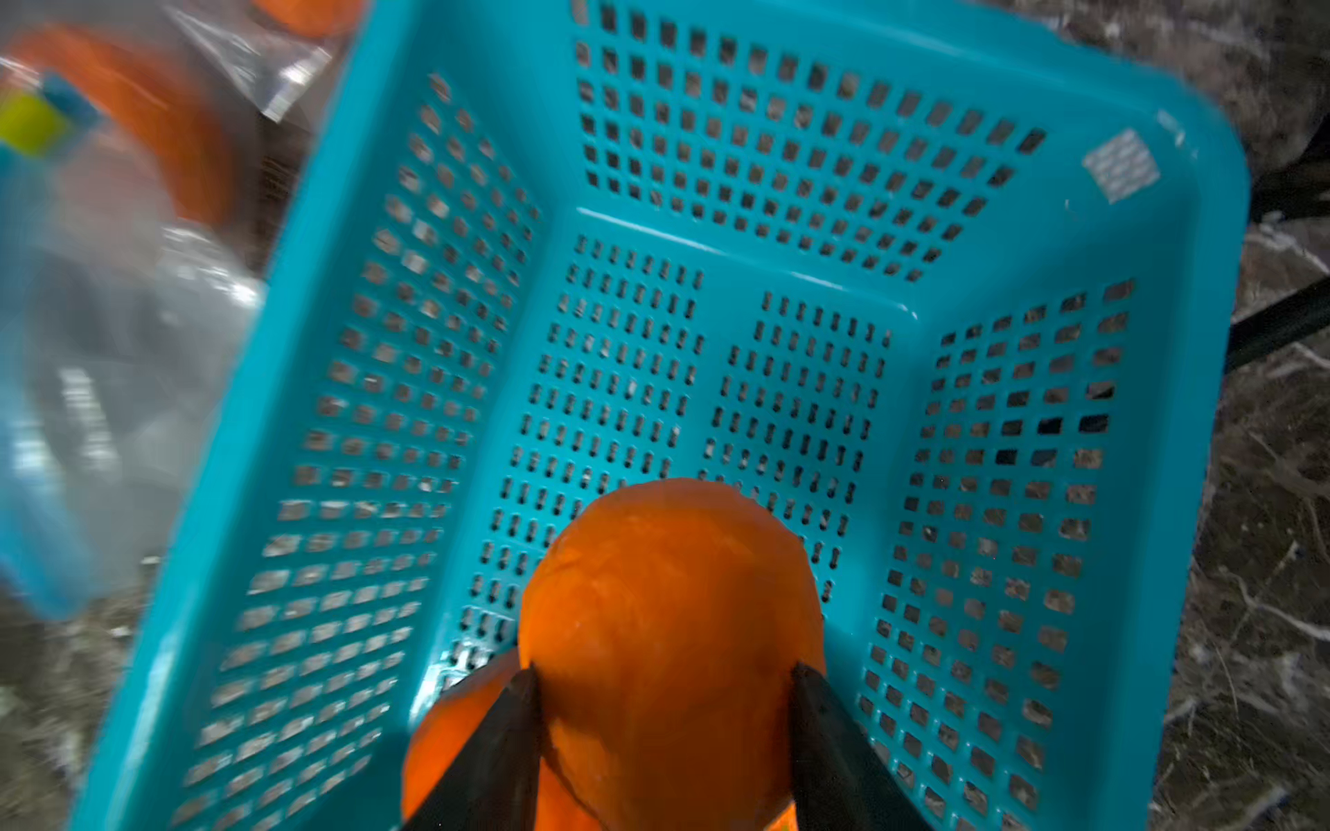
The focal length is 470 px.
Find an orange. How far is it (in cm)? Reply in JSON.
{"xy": [672, 610], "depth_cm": 8.4}
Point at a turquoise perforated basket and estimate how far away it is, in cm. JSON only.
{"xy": [833, 255], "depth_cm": 22.3}
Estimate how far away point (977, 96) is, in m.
0.15
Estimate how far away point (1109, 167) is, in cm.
14.7
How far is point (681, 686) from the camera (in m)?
0.08
